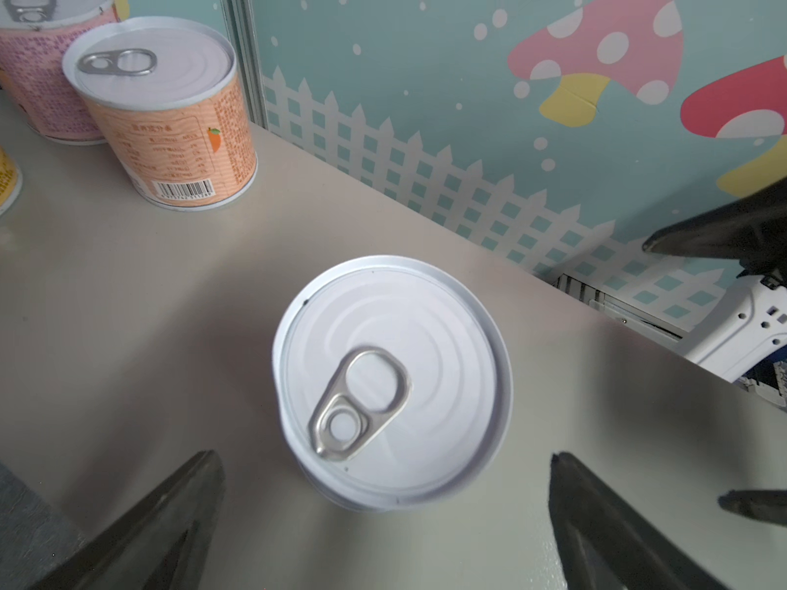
- How far from the camera would you say the pink-white can at column 20, row 35 is (cm)? A rough figure will do.
= 16
- What's the silver-white pull-tab lid at column 338, row 441's width (cm)? A rough figure will do.
= 2
- Which sits closer to the camera, the silver-white pull-tab lid at column 338, row 441 or the orange can at column 151, row 70, in this frame?
= silver-white pull-tab lid
